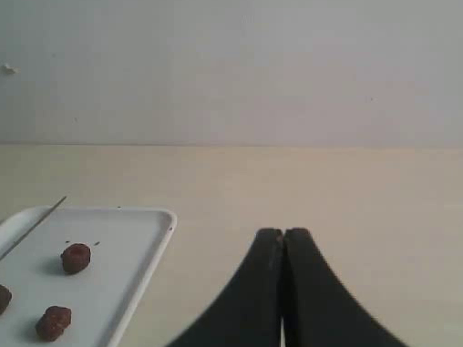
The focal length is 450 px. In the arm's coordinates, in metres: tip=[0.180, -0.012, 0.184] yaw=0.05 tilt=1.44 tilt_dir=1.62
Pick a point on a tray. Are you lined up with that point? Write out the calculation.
Tray: at (128, 238)
Spot straight below the gripper: below the picture
Offset right in the picture ≈ -0.168 m
Offset up in the picture ≈ 0.288 m
Picture right, in the arm's axes = (cos(yaw), sin(yaw)) = (cos(0.05), sin(0.05)) = (0.999, 0.050)
Picture up, in the arm's axes = (-sin(yaw), cos(yaw)) = (-0.050, 0.999)
Move = offset right × picture right + offset up × picture up = -0.168 × (0.999, 0.050) + 0.288 × (-0.050, 0.999) = (-0.182, 0.279) m
New position = tip + move = (0.180, -0.012) + (-0.182, 0.279) = (-0.002, 0.267) m
Length of the move = √((-0.182)² + 0.279²) = 0.333 m
Lined up (within 0.02 m)? 0.333 ≥ 0.02, so no
